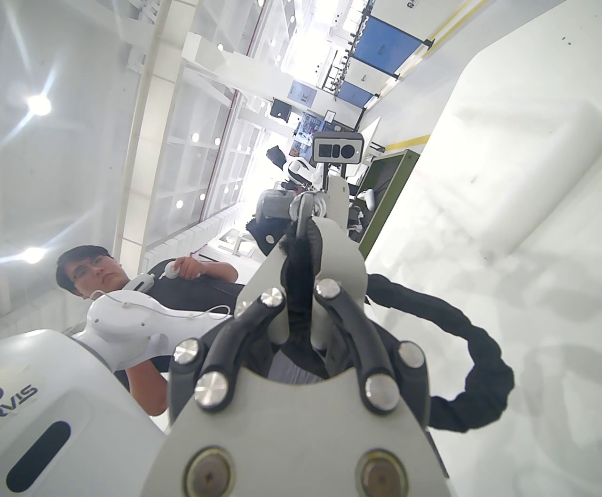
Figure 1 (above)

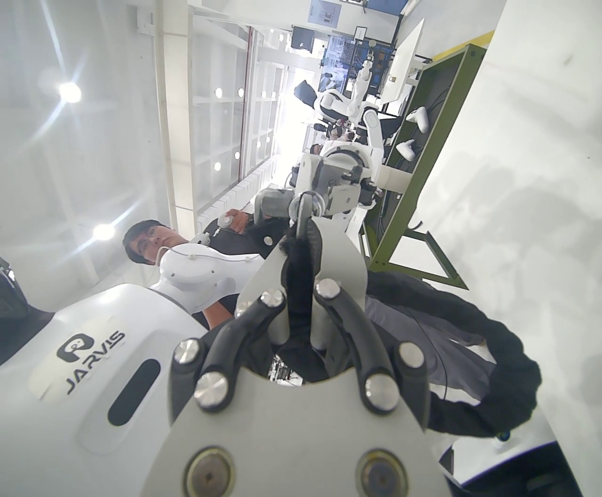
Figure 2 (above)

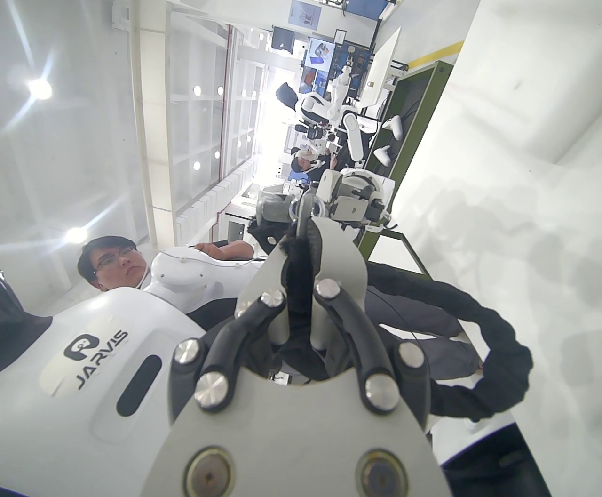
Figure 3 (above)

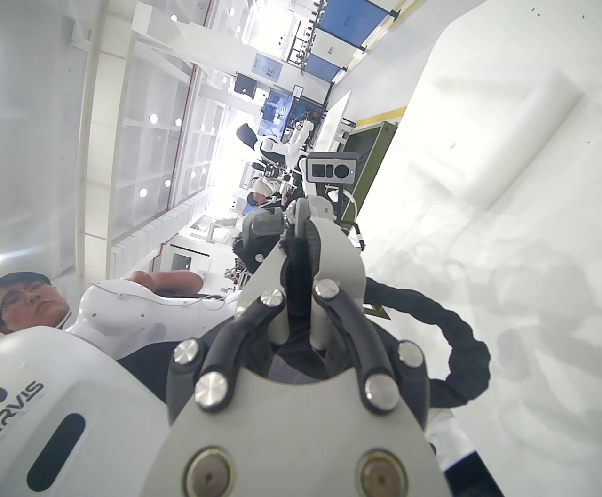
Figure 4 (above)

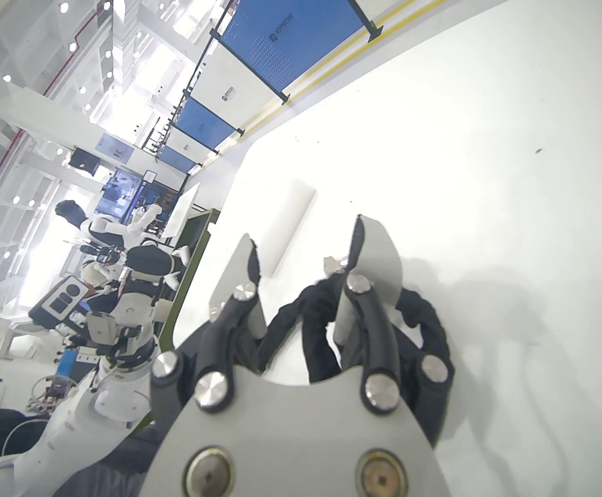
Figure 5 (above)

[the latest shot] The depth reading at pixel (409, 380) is 66 mm.
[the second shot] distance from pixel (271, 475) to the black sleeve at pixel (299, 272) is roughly 83 mm
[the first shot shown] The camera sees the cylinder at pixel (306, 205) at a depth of 129 mm.
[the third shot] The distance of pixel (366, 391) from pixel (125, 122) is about 5041 mm.
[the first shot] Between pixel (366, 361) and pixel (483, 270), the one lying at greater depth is pixel (483, 270).
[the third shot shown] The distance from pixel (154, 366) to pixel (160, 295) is 163 mm.
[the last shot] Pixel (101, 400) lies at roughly 297 mm from the camera.
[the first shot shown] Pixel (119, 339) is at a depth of 383 mm.
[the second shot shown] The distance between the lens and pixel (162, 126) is 3898 mm.
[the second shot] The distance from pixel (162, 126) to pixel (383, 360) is 4984 mm.
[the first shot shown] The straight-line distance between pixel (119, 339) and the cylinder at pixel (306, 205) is 454 mm.
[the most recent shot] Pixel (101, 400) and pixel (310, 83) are 3246 mm apart.
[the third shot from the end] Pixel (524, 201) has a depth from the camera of 264 mm.
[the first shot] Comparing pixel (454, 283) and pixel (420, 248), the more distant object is pixel (420, 248).
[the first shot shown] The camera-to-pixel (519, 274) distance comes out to 230 mm.
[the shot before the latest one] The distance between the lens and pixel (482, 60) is 348 mm.
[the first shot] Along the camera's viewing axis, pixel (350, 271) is 99 mm out.
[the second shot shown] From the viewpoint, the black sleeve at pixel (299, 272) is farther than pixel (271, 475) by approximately 75 mm.
